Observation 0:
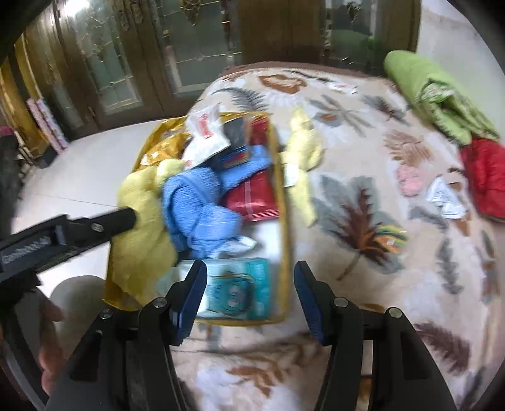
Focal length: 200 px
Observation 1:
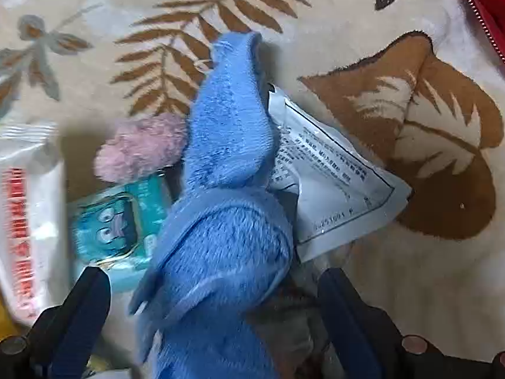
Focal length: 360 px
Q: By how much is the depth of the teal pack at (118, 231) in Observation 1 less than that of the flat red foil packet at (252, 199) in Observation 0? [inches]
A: 1.5
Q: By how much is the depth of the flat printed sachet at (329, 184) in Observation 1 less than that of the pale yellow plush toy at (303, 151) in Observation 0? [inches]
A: 3.3
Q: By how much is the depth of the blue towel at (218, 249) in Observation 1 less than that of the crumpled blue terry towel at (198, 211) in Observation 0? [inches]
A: 2.3
